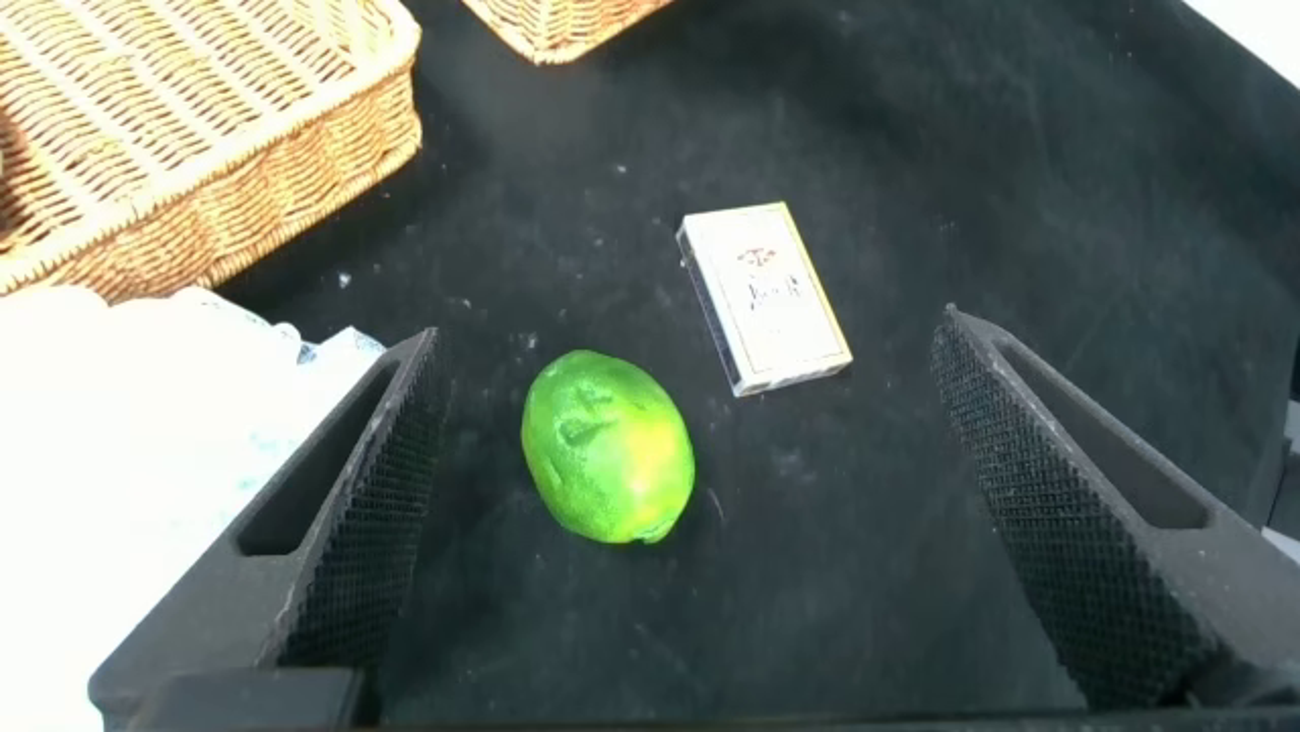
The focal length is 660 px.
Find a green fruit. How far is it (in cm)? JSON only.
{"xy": [604, 450], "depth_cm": 24.1}
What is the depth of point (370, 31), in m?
0.300
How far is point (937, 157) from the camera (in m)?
0.431
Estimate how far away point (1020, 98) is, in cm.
47.5
